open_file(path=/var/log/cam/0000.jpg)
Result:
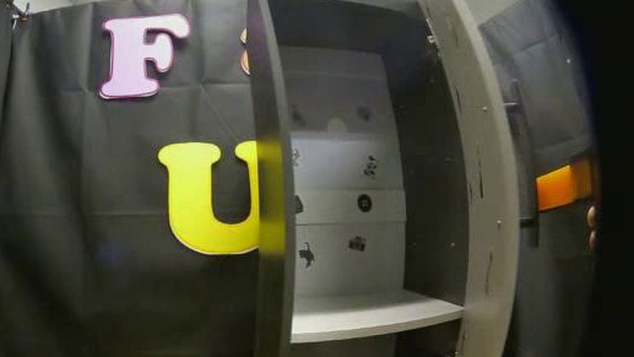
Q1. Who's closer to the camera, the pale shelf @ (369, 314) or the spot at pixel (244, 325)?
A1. The pale shelf @ (369, 314)

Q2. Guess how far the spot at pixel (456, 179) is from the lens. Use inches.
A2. 26.7 inches

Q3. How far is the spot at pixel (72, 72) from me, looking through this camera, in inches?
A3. 38.0 inches

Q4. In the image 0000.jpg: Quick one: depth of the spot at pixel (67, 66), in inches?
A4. 38.1 inches

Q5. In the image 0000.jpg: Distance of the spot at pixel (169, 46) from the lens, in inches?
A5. 41.0 inches

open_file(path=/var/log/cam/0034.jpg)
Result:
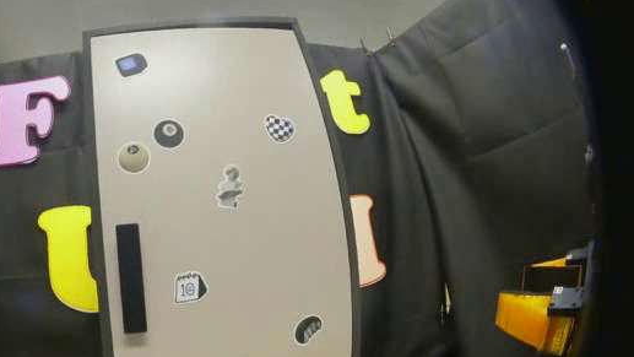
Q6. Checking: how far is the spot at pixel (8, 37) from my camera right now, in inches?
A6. 85.6 inches

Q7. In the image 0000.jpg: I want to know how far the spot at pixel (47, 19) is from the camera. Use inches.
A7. 40.6 inches

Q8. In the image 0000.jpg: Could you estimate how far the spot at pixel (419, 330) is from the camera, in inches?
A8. 29.1 inches

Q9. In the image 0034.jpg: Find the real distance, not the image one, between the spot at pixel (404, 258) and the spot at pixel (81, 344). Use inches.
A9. 39.3 inches

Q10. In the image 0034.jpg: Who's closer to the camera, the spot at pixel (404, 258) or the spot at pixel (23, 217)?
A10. The spot at pixel (23, 217)

